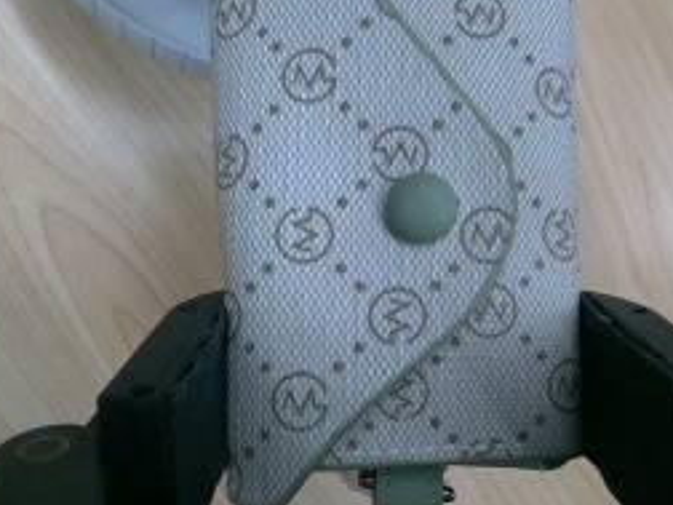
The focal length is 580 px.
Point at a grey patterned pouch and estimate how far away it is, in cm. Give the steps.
Position in the image: (399, 225)
Opposite edges: (225, 243), (572, 236)
Apparent size = √((572 - 225)² + (243 - 236)²) = 347 px
Physical size ≈ 5.1 cm
Depth = focal length · physical size / apparent size = 580 · 5.1 / 347 = 8.5 cm
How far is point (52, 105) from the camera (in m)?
0.18
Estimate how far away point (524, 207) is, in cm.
8.3
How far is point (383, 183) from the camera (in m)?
0.08
